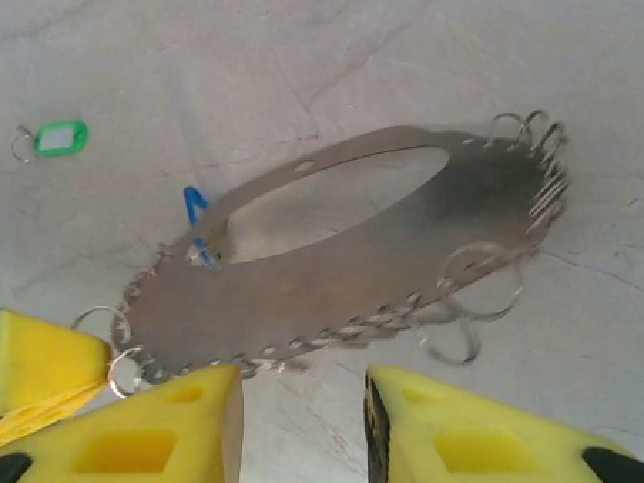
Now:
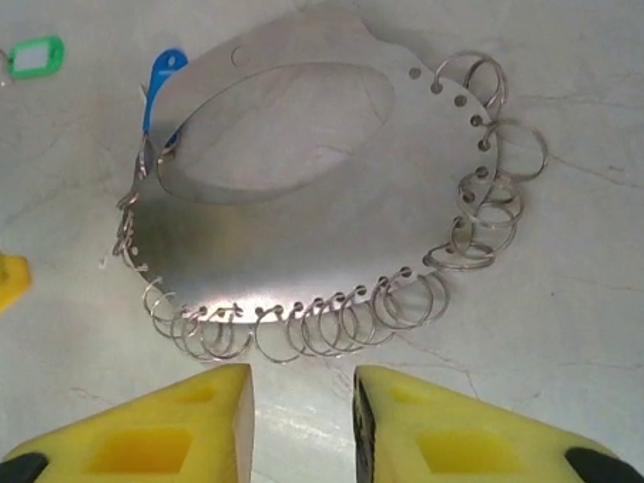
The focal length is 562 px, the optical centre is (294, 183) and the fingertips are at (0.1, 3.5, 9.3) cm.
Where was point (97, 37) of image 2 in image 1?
[120, 123]
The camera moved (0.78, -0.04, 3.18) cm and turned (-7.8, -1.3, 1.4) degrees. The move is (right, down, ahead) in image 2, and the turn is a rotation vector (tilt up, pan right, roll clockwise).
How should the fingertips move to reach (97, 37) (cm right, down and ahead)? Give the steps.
Same point in image 1: (120, 123)
Lens distortion: small
With the camera's turn undone = (120, 123) rotated by (7.8, 1.3, -1.4) degrees = (128, 49)
Parallax in x = 128 - 97 = 31 px
Pixels from centre = 128 - 294 = -166 px
Depth = (focal length * move right - pixels from centre * move ahead) / parallax = (562 * 0.78 - (-166) * 3.18) / 31 = (438.36 - (-527.88)) / 31 = 966.24 / 31 = 31.2 cm
Right of the camera = (x - centre x) * depth / focal length = (97 - 294) * 31.2 / 562 = -10.9 cm
Down from the camera = (y - centre y) * depth / focal length = (37 - 183) * 31.2 / 562 = -8.1 cm
Offset = (right, down, depth) - fingertips = (-10.9, -8.1, 31.2) - (0.1, 3.5, 9.3) = (-11.0, -11.6, 21.9) cm
Would the fingertips close on that exact spot? no
